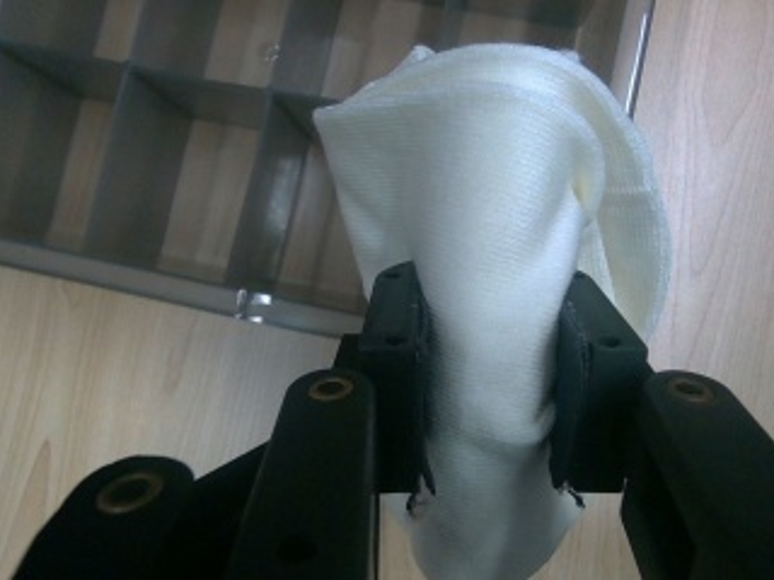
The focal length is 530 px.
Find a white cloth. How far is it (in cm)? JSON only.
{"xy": [489, 158], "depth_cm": 8.8}
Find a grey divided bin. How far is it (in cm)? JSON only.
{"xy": [122, 167], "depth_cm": 21.3}
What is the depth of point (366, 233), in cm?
12.8
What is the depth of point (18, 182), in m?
0.240
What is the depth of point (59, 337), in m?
0.250
